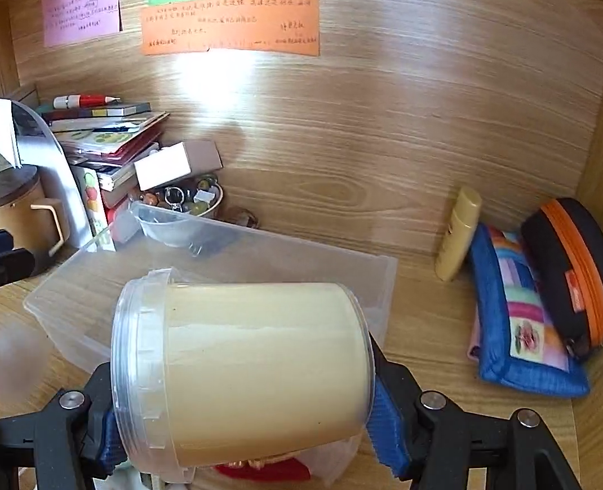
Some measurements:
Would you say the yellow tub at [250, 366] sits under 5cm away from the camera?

no

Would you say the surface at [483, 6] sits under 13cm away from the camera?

no

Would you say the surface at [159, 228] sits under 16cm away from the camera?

no

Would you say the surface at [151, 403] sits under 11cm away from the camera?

yes

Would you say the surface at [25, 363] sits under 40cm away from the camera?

yes

